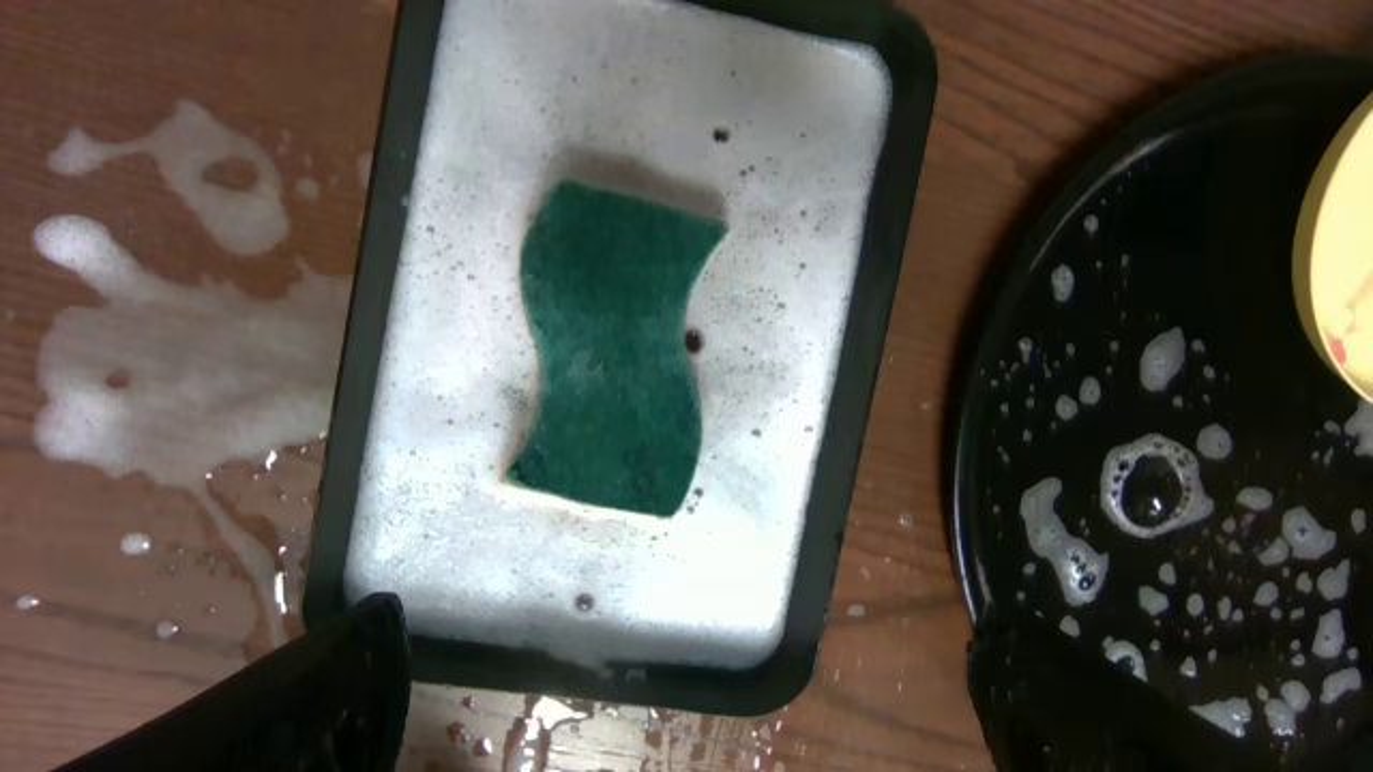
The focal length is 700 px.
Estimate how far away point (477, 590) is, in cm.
26.9
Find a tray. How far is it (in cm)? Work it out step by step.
Pixel: (545, 612)
Edges: (355, 293), (874, 378)
Apparent size = √((874 - 355)² + (378 - 293)²) = 526 px
True size ≈ 19.9 cm
Depth = focal length × true size / apparent size = 700 × 19.9 / 526 = 26.5 cm
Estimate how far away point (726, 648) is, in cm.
28.6
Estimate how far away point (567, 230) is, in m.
0.259
